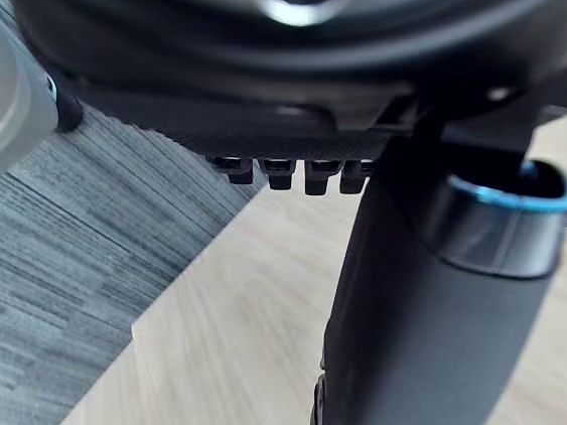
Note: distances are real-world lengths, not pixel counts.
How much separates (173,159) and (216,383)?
41.1cm

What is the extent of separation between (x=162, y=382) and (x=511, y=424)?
17.49 inches

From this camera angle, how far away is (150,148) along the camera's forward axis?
1.908 ft

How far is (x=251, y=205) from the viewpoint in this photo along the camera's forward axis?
66.7 centimetres

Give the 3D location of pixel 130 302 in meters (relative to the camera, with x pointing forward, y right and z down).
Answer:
(0.627, -0.313, 0.186)

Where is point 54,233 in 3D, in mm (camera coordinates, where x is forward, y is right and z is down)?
(545, -395, 37)

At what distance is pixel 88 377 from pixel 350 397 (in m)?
0.764

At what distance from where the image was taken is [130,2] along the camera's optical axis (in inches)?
1.64

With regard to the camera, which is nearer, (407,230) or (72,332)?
(407,230)

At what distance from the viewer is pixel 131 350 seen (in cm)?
60.5

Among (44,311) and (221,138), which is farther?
(44,311)

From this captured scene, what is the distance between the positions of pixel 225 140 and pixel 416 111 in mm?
39

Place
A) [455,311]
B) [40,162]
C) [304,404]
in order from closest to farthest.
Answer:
[455,311] < [304,404] < [40,162]

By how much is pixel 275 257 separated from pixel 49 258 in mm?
405

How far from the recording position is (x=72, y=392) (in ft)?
2.019

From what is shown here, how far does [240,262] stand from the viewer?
0.531 meters

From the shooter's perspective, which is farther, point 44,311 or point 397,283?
point 44,311

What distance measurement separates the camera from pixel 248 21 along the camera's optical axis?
0.042 m

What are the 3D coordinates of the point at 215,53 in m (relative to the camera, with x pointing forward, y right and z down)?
(0.044, -0.009, -0.022)

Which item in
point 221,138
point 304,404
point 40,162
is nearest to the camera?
point 221,138

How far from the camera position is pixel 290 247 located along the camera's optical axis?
461 mm

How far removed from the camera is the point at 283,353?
33.4 centimetres

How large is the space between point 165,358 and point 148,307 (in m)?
0.185
